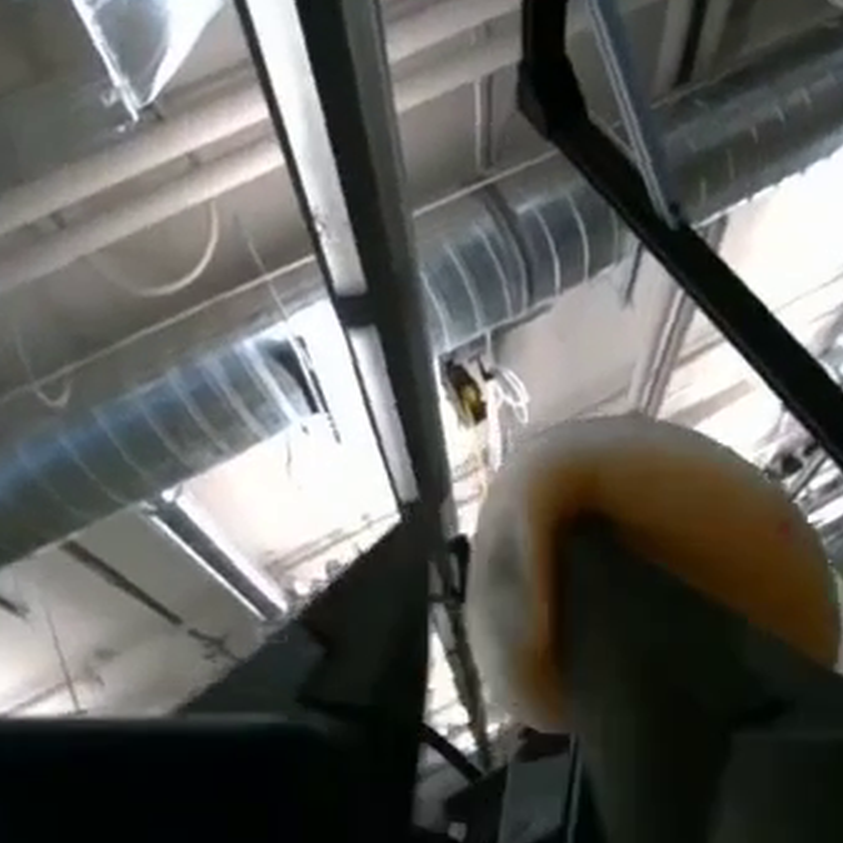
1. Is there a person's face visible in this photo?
No, there is no face in view.
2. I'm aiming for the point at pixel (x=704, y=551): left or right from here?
right
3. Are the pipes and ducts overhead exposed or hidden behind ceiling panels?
Exposed
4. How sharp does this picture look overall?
Rather blurry and grainy
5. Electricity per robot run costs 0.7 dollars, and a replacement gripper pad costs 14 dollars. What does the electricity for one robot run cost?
0.7 dollars
